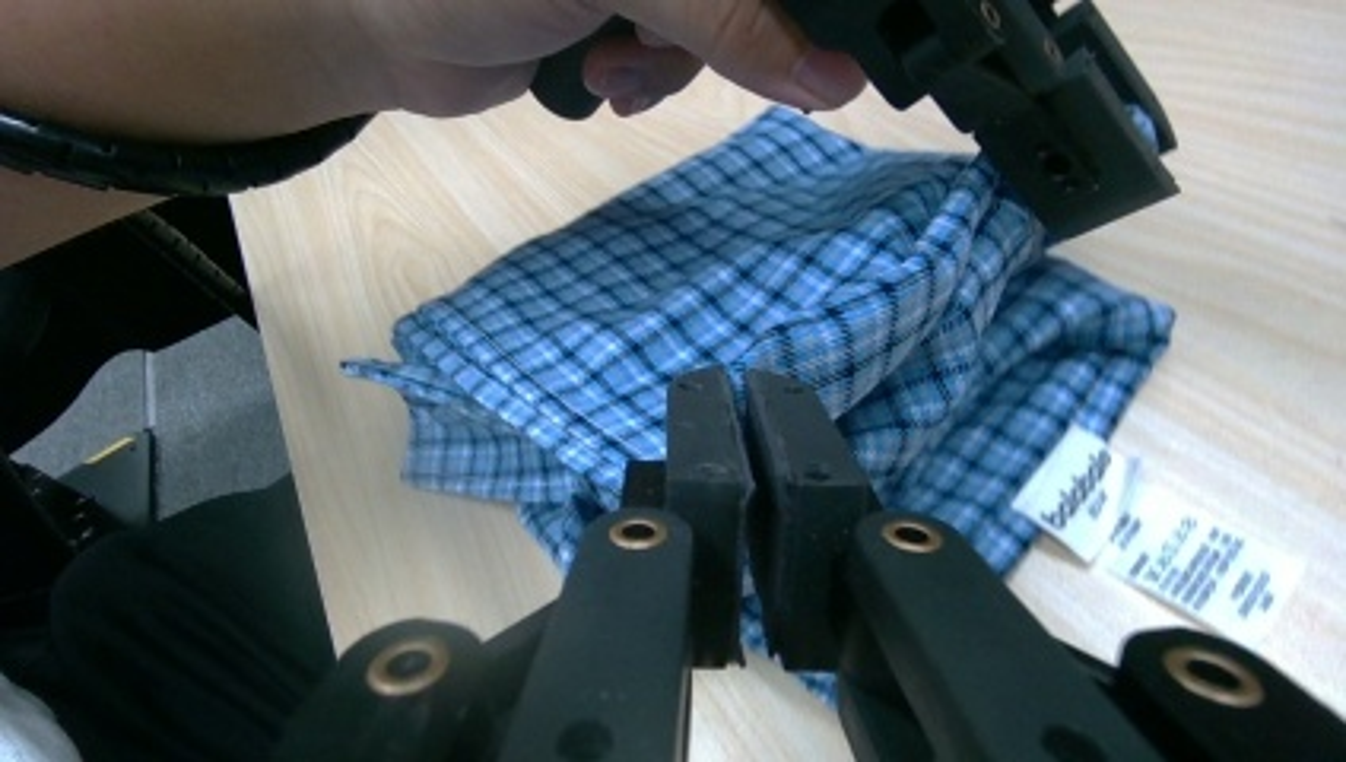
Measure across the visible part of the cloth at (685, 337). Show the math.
Actual span ≈ 20.8 cm
Edges: (395, 336), (1166, 341)
Apparent span = √((1166 - 395)² + (341 - 336)²) = 771 px
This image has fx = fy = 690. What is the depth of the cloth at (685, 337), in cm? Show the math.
Distance = focal length × actual span / apparent span = 690 × 20.8 / 771 = 18.6 cm
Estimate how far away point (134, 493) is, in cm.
123.1
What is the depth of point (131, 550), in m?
0.308
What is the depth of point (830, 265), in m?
0.179
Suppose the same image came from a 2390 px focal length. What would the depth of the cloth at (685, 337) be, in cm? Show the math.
Distance = focal length × actual span / apparent span = 2390 × 20.8 / 771 = 64.5 cm
